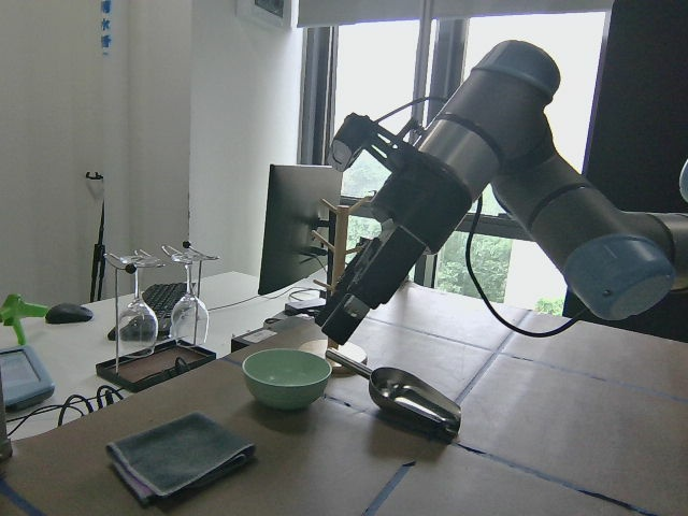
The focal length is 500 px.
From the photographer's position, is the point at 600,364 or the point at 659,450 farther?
the point at 600,364

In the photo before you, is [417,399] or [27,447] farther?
[417,399]

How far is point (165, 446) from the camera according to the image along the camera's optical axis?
2.140ft

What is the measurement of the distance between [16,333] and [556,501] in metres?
1.075

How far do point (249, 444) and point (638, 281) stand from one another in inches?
19.88

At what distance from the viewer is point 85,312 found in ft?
3.980

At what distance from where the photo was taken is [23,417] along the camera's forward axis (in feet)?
2.524

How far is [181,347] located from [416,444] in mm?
580

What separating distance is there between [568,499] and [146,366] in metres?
0.763

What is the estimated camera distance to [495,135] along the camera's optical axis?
0.463 metres

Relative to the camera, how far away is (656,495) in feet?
2.177

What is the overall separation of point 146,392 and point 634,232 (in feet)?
2.438

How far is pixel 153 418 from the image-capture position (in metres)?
0.749

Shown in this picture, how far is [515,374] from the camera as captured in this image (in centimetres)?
103.9

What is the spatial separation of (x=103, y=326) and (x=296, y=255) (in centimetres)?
50.1

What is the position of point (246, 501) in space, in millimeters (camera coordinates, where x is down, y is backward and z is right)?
(281, -580, -113)

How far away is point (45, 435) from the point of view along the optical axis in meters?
0.678

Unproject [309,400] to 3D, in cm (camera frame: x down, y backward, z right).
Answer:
(22.1, -78.4, -5.5)

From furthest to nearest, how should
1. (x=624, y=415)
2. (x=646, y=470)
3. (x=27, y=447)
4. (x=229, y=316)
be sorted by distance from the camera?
(x=229, y=316), (x=624, y=415), (x=646, y=470), (x=27, y=447)

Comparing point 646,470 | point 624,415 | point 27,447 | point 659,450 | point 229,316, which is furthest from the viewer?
point 229,316

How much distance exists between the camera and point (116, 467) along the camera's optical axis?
60.7cm

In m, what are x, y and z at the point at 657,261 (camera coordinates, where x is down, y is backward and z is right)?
(0.001, -0.423, 0.266)

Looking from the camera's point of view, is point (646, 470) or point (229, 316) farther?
point (229, 316)
